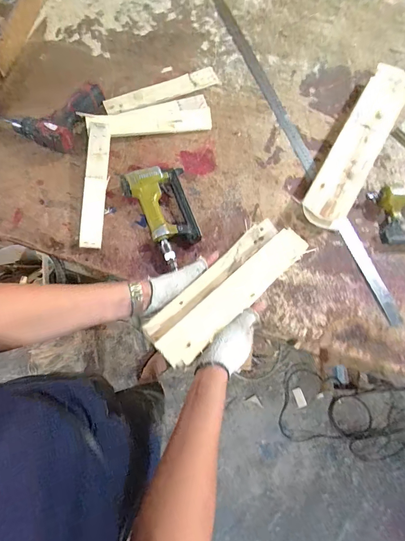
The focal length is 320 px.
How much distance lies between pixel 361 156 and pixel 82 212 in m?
0.610

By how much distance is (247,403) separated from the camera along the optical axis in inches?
50.04

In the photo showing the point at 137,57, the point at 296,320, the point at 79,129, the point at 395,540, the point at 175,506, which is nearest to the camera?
the point at 175,506

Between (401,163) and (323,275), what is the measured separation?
330 mm

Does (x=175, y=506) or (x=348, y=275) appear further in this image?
(x=348, y=275)

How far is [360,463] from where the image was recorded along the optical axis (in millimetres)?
1235

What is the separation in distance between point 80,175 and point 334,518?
56.33 inches

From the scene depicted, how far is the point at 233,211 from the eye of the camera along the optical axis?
2.349 ft

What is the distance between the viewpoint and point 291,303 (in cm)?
66.3

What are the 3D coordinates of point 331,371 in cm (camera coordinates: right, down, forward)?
(51.3, 40.5, 129.2)

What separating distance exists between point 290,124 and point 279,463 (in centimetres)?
117.0

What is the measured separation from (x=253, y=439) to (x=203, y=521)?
1.008m

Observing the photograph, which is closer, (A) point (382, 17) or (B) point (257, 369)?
(A) point (382, 17)

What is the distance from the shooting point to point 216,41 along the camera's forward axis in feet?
2.729

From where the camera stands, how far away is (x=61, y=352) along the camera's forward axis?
125.7 centimetres

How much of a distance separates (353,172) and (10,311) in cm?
69.0

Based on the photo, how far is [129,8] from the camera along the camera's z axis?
2.777 feet

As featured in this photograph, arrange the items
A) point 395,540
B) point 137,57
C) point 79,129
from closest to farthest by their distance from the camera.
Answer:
point 79,129 < point 137,57 < point 395,540

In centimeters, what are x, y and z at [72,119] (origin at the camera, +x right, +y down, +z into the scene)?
(-30.0, -34.3, 72.1)

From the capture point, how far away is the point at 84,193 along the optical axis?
0.680 meters

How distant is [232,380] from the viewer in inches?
51.14

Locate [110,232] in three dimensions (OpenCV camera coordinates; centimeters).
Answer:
(-20.2, -8.1, 68.2)

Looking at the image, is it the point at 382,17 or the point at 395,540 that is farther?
the point at 395,540
